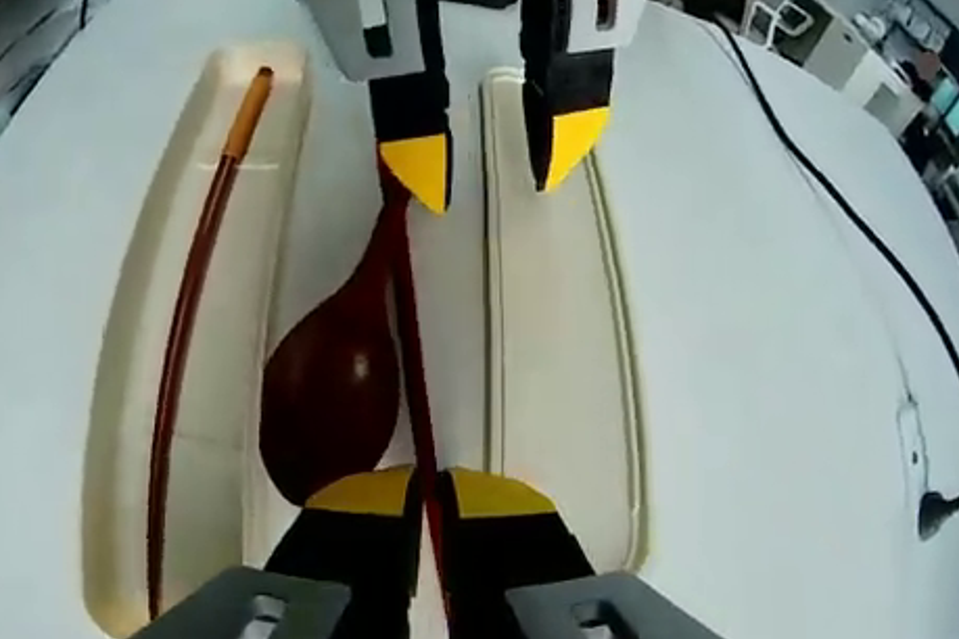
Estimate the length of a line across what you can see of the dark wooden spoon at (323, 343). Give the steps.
Physical span ~ 3.3 cm
Edge pixels: (283, 341), (394, 347)
Span in the image = sqrt((394 - 283)**2 + (347 - 341)**2) = 111 px
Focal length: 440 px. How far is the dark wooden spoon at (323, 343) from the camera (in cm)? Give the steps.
Depth = focal length * physical span / span in the image = 440 * 3.3 / 111 = 13.1 cm
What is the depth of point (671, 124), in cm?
23.8
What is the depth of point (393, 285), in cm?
15.0
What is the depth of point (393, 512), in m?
0.08
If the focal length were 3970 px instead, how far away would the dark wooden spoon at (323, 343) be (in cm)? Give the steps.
Depth = focal length * physical span / span in the image = 3970 * 3.3 / 111 = 118.0 cm
